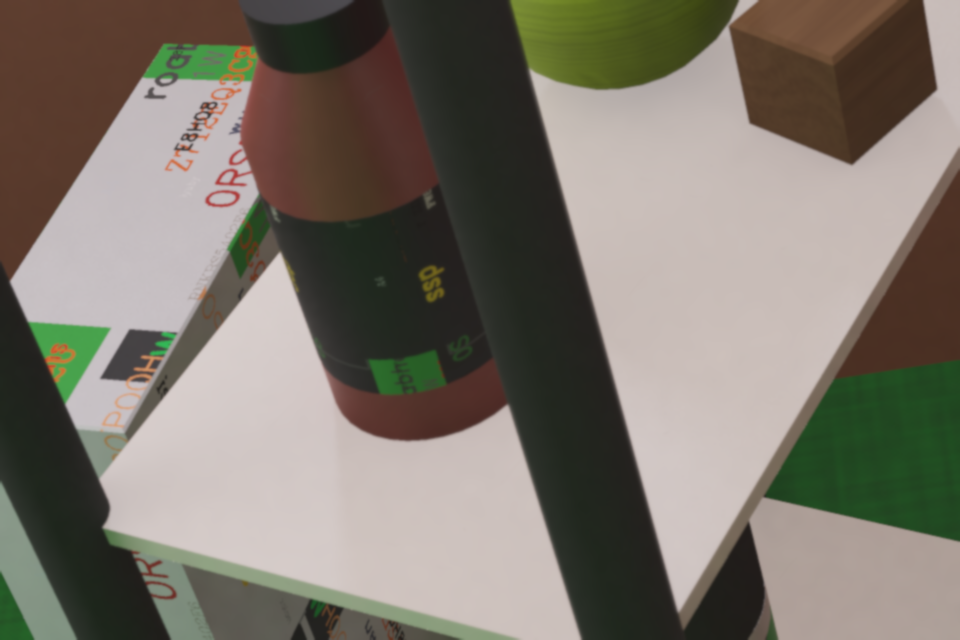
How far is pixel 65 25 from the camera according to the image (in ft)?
4.431

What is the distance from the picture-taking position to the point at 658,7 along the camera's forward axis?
0.692 metres

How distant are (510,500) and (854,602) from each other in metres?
0.321

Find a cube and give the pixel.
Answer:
(833,70)

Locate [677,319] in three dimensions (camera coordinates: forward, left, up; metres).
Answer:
(0.662, -0.046, 0.000)

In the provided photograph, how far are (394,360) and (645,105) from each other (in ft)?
0.413

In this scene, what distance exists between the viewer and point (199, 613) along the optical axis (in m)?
0.793

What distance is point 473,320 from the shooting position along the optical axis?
2.082 ft

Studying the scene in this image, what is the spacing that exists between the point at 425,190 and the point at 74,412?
18.3 centimetres

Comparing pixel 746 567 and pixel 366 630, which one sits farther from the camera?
pixel 366 630

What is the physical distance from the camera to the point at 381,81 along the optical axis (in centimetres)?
59.8

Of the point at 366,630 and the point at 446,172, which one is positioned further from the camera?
the point at 366,630

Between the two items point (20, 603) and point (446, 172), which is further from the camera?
point (20, 603)

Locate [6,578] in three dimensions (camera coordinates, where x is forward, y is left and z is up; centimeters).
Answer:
(81.3, 13.5, -7.4)

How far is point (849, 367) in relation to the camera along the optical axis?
1486mm

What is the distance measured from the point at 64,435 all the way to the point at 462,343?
91 mm

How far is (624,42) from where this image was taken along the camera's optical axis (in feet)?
2.285

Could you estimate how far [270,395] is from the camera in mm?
675
